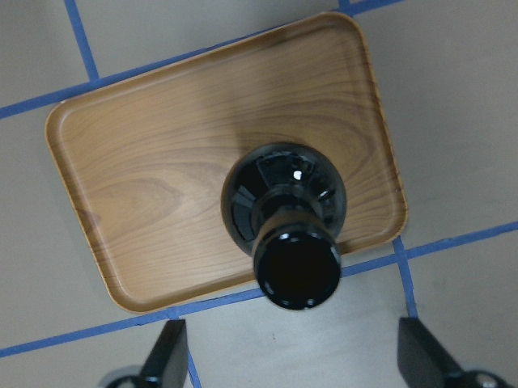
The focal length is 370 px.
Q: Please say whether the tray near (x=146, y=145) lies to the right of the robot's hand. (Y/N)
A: N
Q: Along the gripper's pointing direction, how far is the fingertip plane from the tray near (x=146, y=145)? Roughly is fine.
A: 21 cm
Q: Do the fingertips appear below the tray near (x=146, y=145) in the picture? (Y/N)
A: Y
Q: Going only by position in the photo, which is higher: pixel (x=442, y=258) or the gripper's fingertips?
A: pixel (x=442, y=258)
